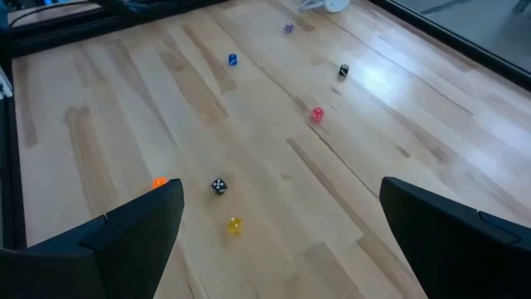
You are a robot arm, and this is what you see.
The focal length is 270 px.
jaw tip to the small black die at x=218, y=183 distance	0.223 metres
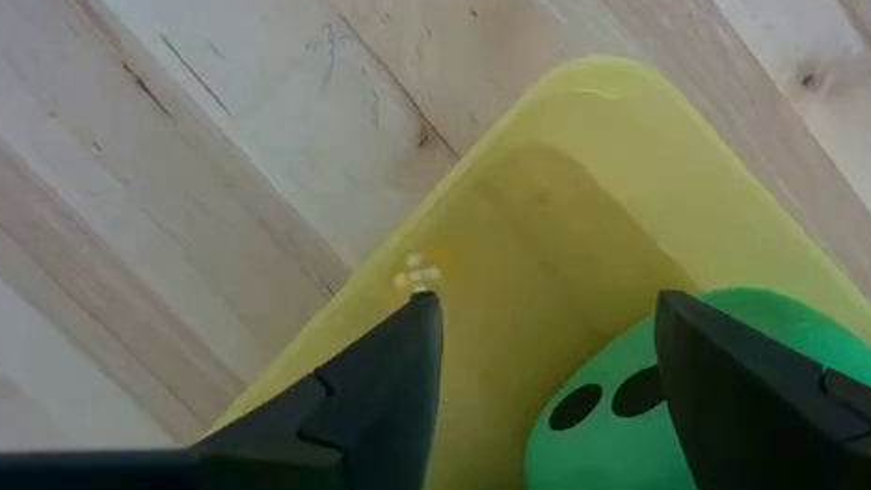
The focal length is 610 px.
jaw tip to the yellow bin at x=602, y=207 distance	0.080 metres
